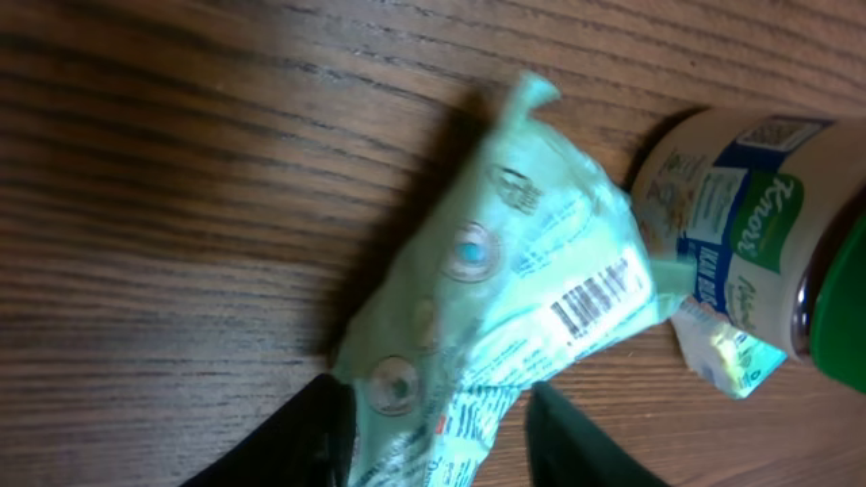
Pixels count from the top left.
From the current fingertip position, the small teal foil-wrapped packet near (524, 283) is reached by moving 21 millimeters to the right, 21 millimeters up and 14 millimeters forward.
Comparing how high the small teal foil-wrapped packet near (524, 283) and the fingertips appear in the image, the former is higher.
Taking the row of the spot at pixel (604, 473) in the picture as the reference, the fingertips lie above it.
